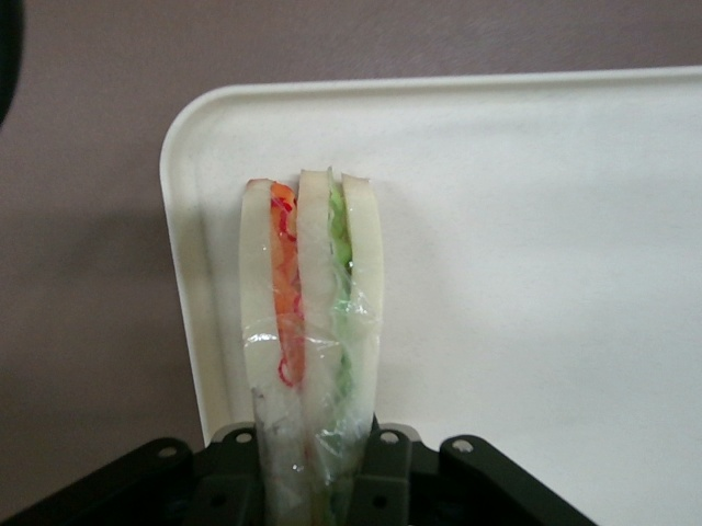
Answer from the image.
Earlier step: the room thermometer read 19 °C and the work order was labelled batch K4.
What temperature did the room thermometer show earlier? 19 °C
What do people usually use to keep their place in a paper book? A bookmark
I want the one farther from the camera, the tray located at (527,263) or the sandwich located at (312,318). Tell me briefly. I think the tray.
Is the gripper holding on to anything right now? Yes, it appears to be holding a wrapped sandwich between its jaws.
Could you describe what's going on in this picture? A black gripper is at the bottom of the view, with a plastic-wrapped sandwich between its jaws. Behind it is a pale, shallow tray on a brownish-grey surface. A dark object just peeks in at the upper left edge.
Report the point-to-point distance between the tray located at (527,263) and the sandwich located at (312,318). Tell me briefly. Estimated: 109 mm.
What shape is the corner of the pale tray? It is rounded.
